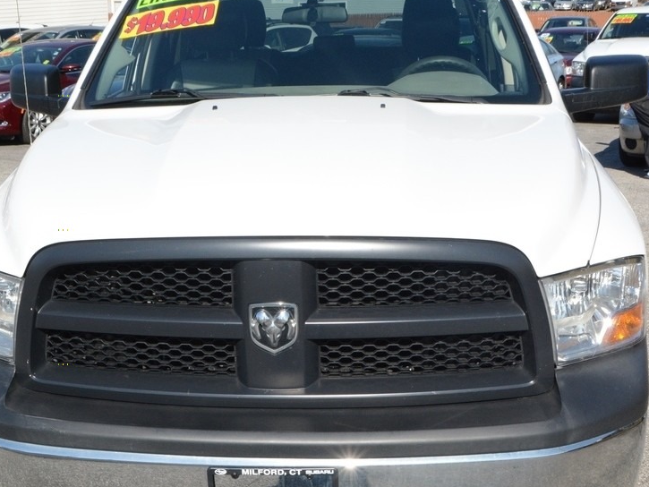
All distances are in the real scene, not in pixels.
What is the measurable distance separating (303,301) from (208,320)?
0.26 m

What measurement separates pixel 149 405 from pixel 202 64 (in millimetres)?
1950

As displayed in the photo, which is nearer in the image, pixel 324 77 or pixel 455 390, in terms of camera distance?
pixel 455 390

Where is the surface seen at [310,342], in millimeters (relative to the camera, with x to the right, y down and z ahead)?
(-37, 257, 2677)

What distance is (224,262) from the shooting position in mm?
2679

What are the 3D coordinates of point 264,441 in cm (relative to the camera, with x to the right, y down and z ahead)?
(-15, 50, 259)

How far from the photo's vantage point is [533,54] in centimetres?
419

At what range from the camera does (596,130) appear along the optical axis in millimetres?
16492

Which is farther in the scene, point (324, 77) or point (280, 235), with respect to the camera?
point (324, 77)

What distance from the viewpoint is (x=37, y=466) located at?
2.71 meters

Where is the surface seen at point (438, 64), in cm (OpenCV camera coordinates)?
(46, -73, 419)

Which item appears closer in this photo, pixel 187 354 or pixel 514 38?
pixel 187 354

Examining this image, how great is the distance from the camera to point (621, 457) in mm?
2763

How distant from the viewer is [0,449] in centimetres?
275

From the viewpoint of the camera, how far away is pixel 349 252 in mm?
2618

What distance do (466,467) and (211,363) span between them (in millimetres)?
730

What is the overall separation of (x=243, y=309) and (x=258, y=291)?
65 mm

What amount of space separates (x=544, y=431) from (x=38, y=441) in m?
1.31

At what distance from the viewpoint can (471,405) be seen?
2688 mm

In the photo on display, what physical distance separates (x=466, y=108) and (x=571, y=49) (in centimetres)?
1892

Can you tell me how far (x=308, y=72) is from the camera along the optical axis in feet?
13.8
